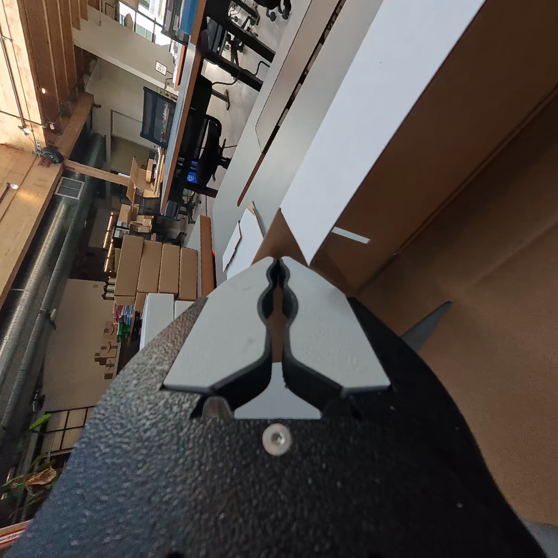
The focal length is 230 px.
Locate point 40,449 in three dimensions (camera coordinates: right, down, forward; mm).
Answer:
(-4859, 3463, 4765)

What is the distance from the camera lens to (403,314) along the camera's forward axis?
6.46 inches

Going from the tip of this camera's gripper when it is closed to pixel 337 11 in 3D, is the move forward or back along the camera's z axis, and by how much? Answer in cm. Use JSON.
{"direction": "forward", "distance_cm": 14.9}

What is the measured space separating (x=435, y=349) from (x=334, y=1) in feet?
1.374

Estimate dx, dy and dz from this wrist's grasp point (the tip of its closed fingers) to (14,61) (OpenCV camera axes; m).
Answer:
(-5.100, -4.178, 4.365)

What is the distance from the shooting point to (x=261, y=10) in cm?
285.2

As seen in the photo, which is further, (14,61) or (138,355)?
(14,61)

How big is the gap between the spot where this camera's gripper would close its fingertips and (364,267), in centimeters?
7.2

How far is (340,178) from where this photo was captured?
0.088 meters

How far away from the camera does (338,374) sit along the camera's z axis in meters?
0.066

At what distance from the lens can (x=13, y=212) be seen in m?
4.933

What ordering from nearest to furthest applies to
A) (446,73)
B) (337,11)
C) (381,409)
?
(381,409) < (446,73) < (337,11)

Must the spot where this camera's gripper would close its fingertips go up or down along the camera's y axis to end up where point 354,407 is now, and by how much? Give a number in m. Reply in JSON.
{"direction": "down", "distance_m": 0.043}

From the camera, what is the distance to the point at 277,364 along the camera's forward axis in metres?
0.290

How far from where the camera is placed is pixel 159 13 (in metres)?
3.871

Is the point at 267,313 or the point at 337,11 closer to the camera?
the point at 267,313

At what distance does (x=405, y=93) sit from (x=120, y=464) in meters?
0.115

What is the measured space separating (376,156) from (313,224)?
3.4cm

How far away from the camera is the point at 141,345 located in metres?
0.496

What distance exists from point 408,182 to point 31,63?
7820 millimetres

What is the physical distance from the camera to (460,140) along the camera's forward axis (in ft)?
0.380

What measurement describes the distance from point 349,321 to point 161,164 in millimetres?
4825

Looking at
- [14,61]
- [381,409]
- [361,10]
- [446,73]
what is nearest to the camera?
[381,409]

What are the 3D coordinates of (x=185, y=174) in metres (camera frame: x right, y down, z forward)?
(-0.777, -0.866, 1.941)

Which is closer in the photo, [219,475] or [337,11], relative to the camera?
[219,475]

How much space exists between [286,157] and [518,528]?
0.375 meters

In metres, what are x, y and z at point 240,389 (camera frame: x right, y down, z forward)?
(-0.011, 0.032, 0.068)
